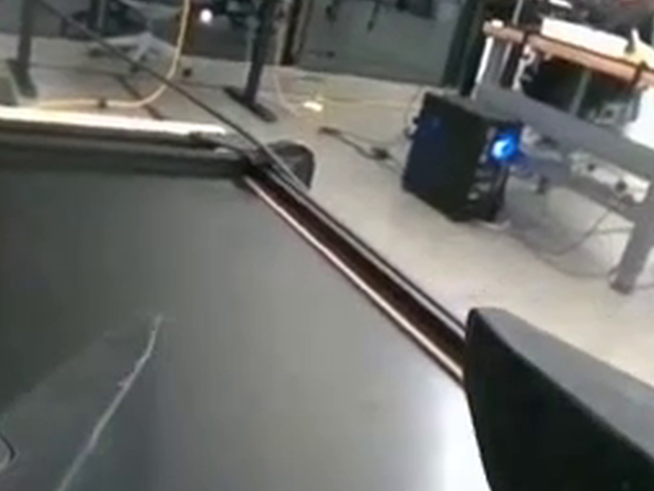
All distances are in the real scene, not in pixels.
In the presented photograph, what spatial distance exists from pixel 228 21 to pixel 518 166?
1859 millimetres

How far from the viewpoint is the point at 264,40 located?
449.9 cm

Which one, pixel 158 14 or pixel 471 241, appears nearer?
pixel 471 241

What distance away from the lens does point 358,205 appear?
11.562 ft

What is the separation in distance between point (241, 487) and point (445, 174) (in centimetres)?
340.7

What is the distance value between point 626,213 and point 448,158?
757 mm

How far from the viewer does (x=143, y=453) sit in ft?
0.300

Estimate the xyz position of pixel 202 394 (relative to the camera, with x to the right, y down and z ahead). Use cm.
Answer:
(-6.6, 7.7, 44.2)

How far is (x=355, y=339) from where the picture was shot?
544mm

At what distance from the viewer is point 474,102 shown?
12.609ft

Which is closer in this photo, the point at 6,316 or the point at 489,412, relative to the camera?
the point at 489,412

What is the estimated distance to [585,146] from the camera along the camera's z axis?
11.282ft

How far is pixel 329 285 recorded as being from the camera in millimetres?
621

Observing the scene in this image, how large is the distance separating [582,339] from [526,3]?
190.1cm

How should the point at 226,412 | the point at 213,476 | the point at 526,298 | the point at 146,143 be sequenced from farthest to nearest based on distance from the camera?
the point at 526,298, the point at 146,143, the point at 226,412, the point at 213,476

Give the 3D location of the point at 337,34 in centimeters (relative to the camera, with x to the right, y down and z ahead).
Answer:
(5.2, -127.0, 503.6)

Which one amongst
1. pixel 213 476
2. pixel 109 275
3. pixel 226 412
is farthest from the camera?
pixel 109 275

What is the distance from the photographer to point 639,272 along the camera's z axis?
3286mm

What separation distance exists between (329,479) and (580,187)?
3.380m

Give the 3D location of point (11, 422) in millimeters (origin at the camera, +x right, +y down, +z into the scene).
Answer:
(-28, 16, 74)

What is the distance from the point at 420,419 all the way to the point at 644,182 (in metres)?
3.398

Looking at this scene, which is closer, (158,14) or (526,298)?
(526,298)

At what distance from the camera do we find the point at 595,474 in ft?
0.256
